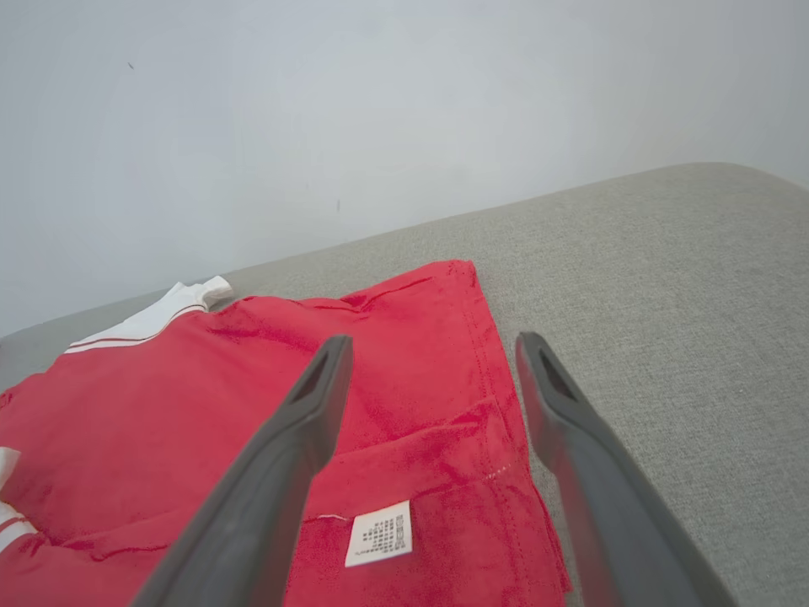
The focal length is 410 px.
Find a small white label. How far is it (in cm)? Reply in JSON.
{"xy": [382, 542], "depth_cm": 17.9}
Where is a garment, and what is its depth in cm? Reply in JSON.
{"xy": [131, 424], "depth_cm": 26.7}
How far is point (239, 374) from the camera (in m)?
0.293
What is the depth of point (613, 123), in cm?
55.5
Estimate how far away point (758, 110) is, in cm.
54.1
